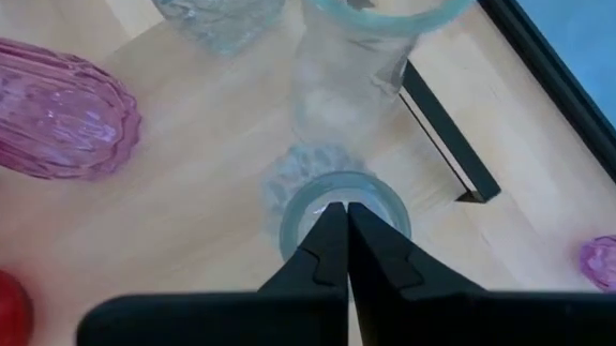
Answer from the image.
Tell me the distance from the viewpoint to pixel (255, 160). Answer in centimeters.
I'd say 21.7 cm.

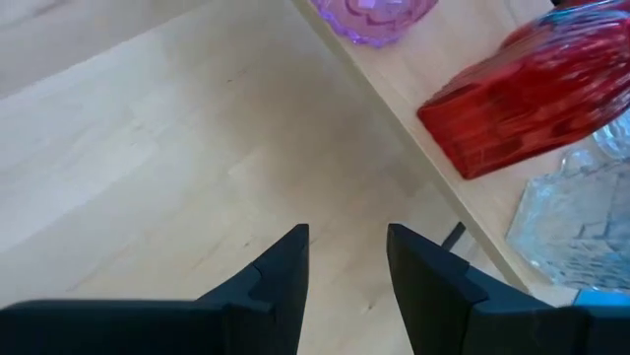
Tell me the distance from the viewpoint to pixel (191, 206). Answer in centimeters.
I'd say 26.4 cm.

